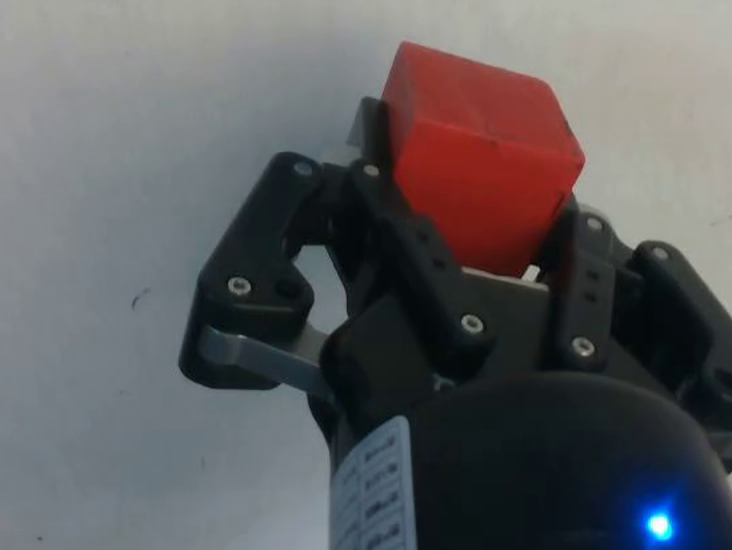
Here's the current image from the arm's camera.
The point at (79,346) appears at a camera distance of 43.7 cm.
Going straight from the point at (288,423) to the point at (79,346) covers 12.6 cm.
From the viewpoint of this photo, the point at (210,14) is 33.8 cm away.
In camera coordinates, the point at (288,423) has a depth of 47.7 cm.
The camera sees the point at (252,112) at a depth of 36.4 cm.
